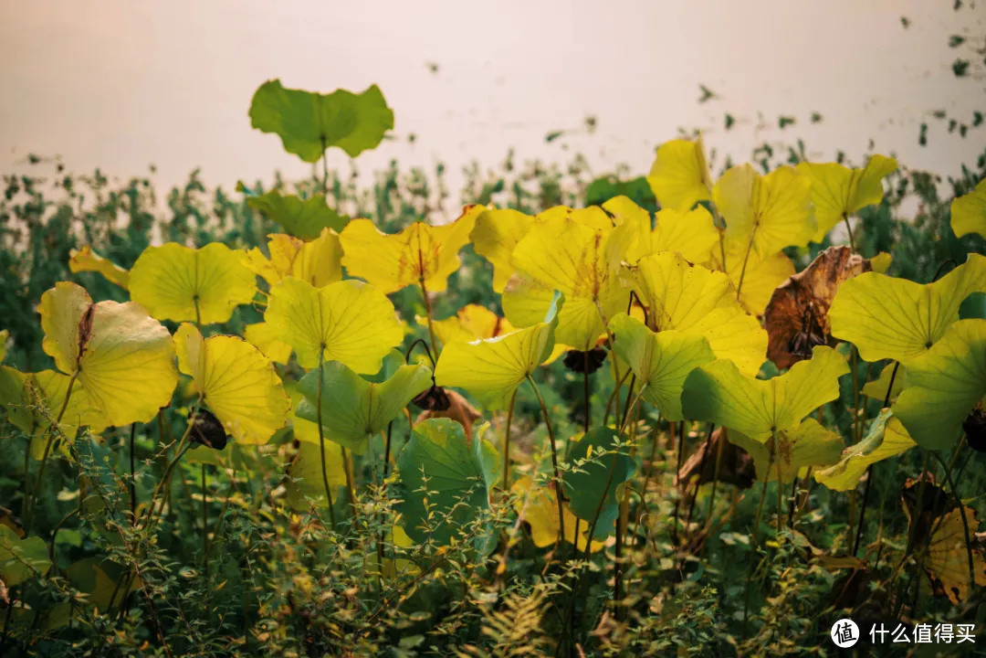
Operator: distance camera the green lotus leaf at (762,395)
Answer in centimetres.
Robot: 217.9 cm
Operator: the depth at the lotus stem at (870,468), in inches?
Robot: 98.1 in
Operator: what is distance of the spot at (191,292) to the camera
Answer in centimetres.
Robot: 260.3 cm
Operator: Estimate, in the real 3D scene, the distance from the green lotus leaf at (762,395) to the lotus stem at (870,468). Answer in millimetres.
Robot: 477 mm
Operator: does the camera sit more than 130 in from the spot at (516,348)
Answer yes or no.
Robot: no
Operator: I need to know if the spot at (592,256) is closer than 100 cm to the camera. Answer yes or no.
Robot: no
